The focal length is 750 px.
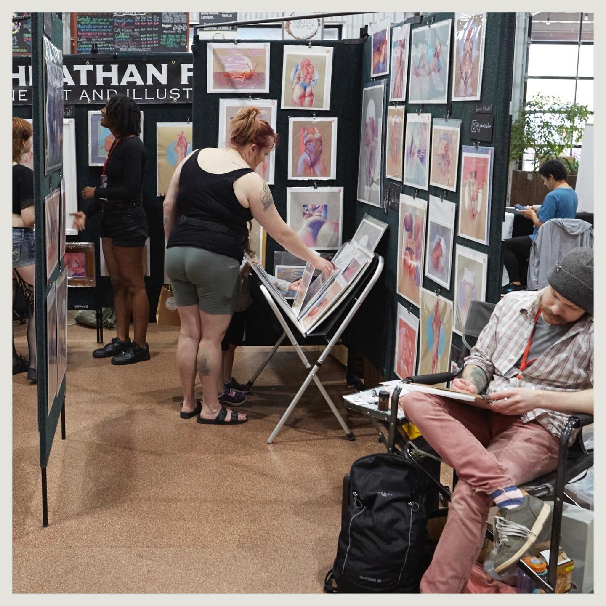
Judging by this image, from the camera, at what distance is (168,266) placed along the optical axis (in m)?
3.74

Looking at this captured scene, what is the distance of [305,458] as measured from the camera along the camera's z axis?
144 inches

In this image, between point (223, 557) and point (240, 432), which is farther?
point (240, 432)

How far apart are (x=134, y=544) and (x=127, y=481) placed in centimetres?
59

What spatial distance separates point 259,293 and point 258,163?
88 cm

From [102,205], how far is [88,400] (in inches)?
64.5

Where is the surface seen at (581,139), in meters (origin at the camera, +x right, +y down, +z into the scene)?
(2.79, -1.64, 7.46)

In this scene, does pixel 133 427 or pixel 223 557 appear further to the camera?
pixel 133 427

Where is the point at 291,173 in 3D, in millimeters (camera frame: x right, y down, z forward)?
(-68, -789, 4535)

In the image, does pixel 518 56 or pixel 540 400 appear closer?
pixel 540 400

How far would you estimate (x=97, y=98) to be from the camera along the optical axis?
5.47 m

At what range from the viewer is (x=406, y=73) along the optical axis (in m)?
3.70

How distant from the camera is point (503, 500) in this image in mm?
2207

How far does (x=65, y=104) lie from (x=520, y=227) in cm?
341

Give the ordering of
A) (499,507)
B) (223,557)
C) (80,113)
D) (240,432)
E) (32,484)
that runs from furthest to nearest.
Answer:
(80,113)
(240,432)
(32,484)
(223,557)
(499,507)

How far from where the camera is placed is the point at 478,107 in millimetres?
2914

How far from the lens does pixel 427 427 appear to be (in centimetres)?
240

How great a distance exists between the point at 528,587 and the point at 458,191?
1584mm

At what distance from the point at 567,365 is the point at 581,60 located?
9635 millimetres

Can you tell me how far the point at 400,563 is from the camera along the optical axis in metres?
2.38

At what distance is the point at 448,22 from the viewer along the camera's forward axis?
125 inches

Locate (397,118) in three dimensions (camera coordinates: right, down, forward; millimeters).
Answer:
(486, -956, 3854)

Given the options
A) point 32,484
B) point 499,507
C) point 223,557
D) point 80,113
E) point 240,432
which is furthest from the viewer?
point 80,113
